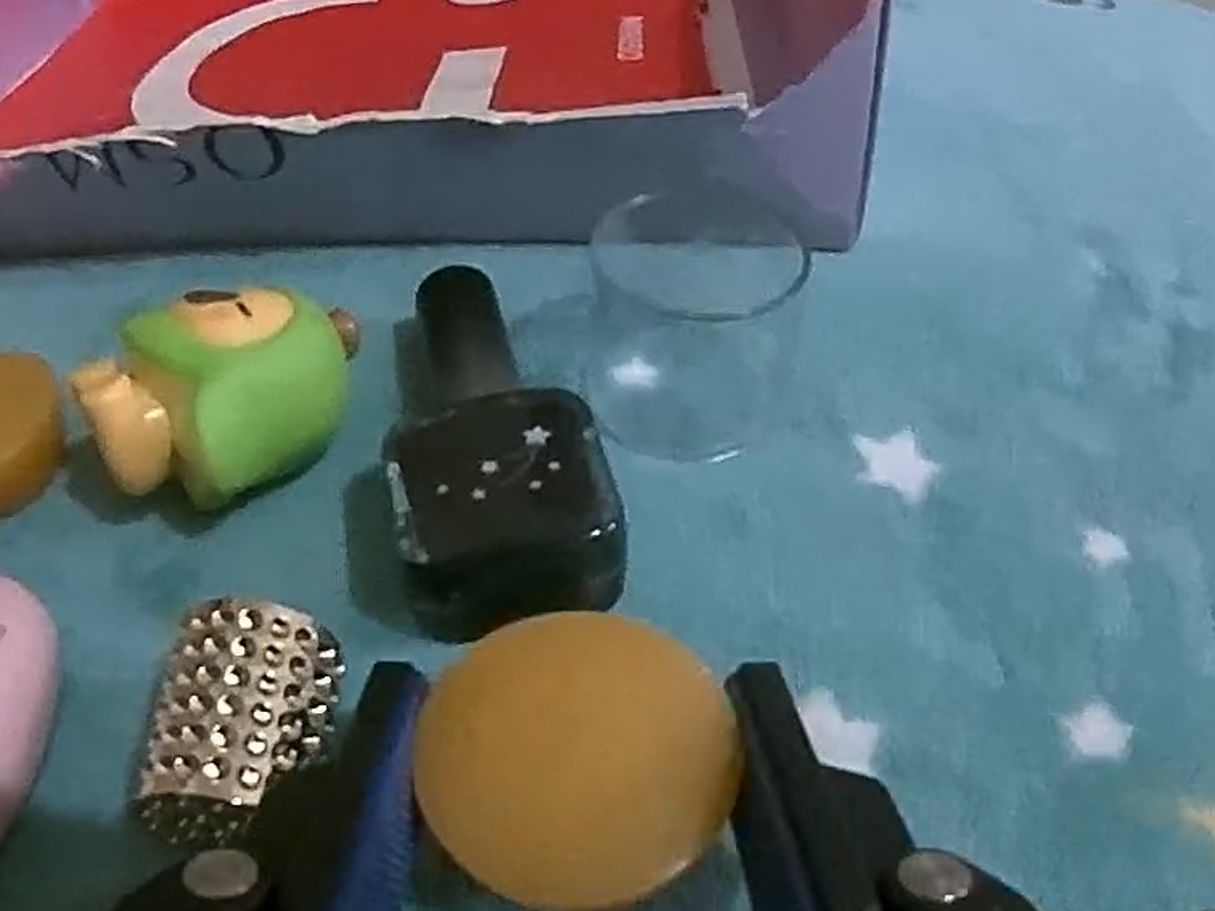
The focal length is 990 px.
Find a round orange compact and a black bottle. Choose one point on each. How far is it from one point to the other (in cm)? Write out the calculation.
Round orange compact: at (572, 744), depth ~ 10.7 cm
Black bottle: at (502, 482), depth ~ 14.7 cm
Gap across the image ~ 3.0 cm
Depth gap = 14.7 - 10.7 = 4.0 cm
Distance = sqrt(gap across the image**2 + depth gap**2) = sqrt(3.0**2 + 4.0**2) = 5.0 cm
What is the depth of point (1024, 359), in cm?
19.2
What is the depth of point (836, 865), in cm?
7.7
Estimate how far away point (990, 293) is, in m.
0.208
